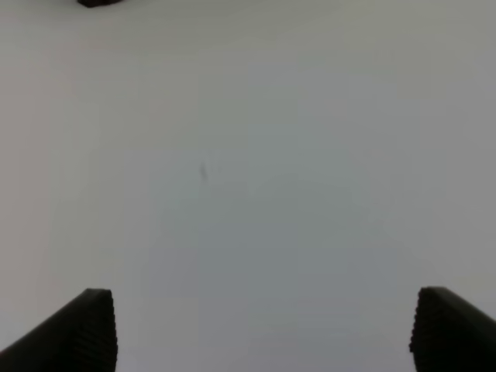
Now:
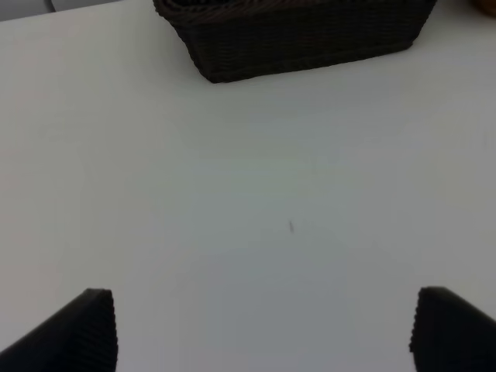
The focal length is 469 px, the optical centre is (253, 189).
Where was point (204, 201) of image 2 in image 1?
[97, 143]
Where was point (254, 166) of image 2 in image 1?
[149, 94]
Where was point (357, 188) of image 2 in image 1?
[265, 108]
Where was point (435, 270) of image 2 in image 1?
[348, 188]
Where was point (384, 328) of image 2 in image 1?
[302, 255]
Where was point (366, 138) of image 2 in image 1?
[270, 48]
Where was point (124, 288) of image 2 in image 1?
[18, 256]
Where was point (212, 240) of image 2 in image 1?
[112, 187]
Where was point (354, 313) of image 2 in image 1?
[272, 244]
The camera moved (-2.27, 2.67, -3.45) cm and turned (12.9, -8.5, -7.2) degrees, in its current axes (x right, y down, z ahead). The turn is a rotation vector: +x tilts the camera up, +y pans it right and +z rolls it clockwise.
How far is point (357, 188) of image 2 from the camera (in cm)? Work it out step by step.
In image 1: (265, 108)
Lens distortion: small
Without the rotation = (265, 108) rotated by (-12.9, 8.5, 7.2) degrees = (338, 220)
Disparity in y = 220 - 188 = 32 px
Pixels from centre = 220 - 189 = 31 px
Depth = (focal length * move down - pixels from centre * move ahead) / disparity = (469 * 2.67 - 31 * (-3.45)) / 32 = (1252.23 - (-106.95)) / 32 = 1359.18 / 32 = 42.5 cm
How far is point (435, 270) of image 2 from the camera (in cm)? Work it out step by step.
In image 1: (348, 188)
Lens distortion: small
Without the rotation = (348, 188) rotated by (-12.9, 8.5, 7.2) degrees = (420, 315)
Disparity in y = 315 - 270 = 45 px
Pixels from centre = 315 - 189 = 126 px
Depth = (focal length * move down - pixels from centre * move ahead) / disparity = (469 * 2.67 - 126 * (-3.45)) / 45 = (1252.23 - (-434.7)) / 45 = 1686.93 / 45 = 37.5 cm
